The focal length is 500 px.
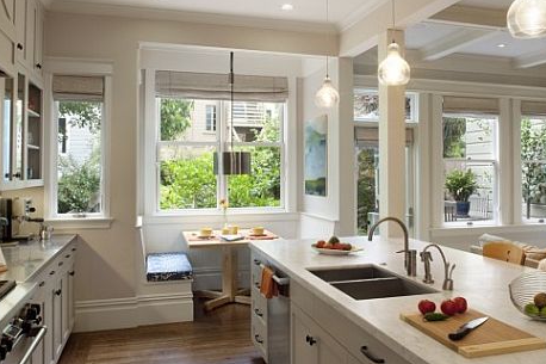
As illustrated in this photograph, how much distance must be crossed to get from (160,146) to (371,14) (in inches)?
118

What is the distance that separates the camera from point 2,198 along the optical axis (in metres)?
4.13

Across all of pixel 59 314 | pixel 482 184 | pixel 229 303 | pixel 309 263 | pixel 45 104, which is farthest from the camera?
pixel 482 184

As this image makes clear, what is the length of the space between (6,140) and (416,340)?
2.97 m

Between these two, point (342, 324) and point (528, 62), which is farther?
point (528, 62)

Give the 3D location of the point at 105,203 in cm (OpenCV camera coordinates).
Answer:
(-156, 20, 479)

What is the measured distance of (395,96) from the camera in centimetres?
434

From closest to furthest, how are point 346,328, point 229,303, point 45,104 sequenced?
1. point 346,328
2. point 45,104
3. point 229,303

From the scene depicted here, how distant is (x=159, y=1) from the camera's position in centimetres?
464

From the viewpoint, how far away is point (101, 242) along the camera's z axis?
4749 millimetres

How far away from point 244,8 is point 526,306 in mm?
3899

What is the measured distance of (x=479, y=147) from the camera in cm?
674

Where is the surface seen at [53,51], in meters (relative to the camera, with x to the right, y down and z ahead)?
(-2.00, -1.19, 4.67)

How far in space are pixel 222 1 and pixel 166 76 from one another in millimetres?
1717

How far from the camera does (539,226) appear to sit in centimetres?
677

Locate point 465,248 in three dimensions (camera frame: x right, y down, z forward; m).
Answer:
(2.57, 0.89, 6.51)

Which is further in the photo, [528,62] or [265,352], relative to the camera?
[528,62]

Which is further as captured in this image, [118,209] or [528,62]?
[528,62]

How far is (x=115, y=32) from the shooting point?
15.8 feet

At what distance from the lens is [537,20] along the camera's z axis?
6.83 feet

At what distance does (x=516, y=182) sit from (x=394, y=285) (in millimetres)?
5027

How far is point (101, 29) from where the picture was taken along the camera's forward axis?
15.7 ft

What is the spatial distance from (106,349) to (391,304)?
3.00 meters
